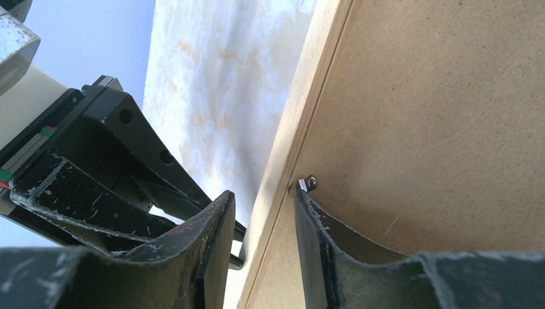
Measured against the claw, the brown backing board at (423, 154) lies right.
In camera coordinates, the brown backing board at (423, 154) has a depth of 105 millimetres.
